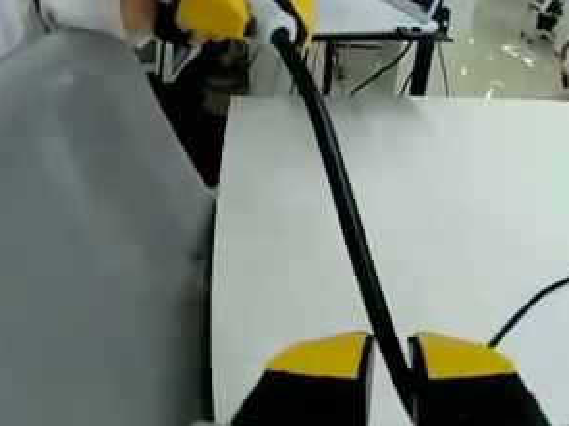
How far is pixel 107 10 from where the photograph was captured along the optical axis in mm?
262

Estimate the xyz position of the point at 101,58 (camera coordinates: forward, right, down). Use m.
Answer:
(0.316, -0.170, -0.124)

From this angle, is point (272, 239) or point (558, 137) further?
point (558, 137)

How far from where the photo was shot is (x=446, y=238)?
41.1 cm

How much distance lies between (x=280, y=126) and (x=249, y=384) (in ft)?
1.31

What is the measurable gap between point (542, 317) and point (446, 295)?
0.10 meters

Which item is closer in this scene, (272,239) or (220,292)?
(220,292)

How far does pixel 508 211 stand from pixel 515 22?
182.26 inches

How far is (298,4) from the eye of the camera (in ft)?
0.59

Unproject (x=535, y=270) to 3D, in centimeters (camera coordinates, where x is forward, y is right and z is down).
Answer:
(36.4, 25.6, 6.9)

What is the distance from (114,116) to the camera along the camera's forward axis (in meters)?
0.33

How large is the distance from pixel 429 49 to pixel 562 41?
144.49 inches

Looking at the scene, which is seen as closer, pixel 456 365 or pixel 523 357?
pixel 456 365

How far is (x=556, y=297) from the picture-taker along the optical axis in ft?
1.10

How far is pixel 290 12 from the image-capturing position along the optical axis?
6.89 inches

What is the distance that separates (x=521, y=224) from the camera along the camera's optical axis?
419 millimetres

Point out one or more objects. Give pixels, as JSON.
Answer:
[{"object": "cable", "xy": [350, 211]}]

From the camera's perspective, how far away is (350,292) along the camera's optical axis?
36.6 cm
